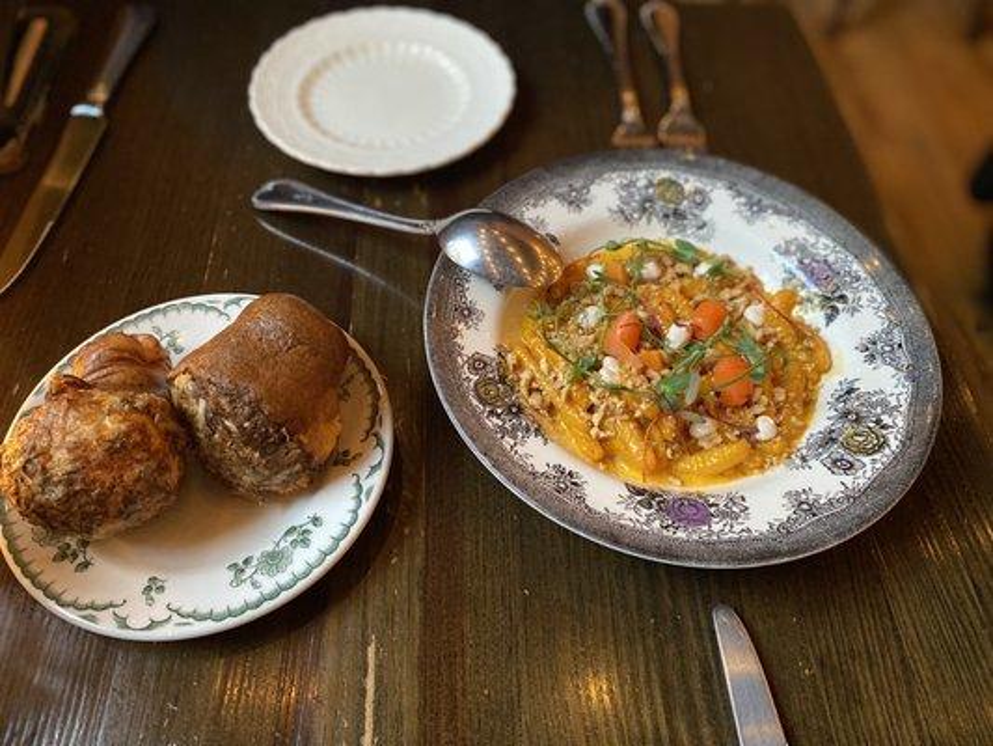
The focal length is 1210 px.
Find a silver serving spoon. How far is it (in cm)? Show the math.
Location: (457, 232)
Edge pixels: (259, 187), (561, 265)
Size in the image = sqrt((561 - 259)^2 + (265 - 187)^2) = 312 px
True size ≈ 17.0 cm
Distance from the camera = focal length * true size / size in the image = 1210 * 17.0 / 312 = 65.9 cm
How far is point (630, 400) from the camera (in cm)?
61.8
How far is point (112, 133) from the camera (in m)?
0.749
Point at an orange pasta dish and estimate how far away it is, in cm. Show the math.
Location: (667, 366)
Edge pixels: (518, 340), (816, 388)
Size in the image = sqrt((816 - 518)^2 + (388 - 340)^2) = 302 px
True size ≈ 15.8 cm
Distance from the camera = focal length * true size / size in the image = 1210 * 15.8 / 302 = 63.3 cm
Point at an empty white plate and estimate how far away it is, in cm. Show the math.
Location: (380, 90)
Edge pixels: (248, 97), (513, 84)
Size in the image = sqrt((513 - 248)^2 + (97 - 84)^2) = 265 px
True size ≈ 16.9 cm
Distance from the camera = focal length * true size / size in the image = 1210 * 16.9 / 265 = 77.2 cm
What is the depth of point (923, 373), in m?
0.612
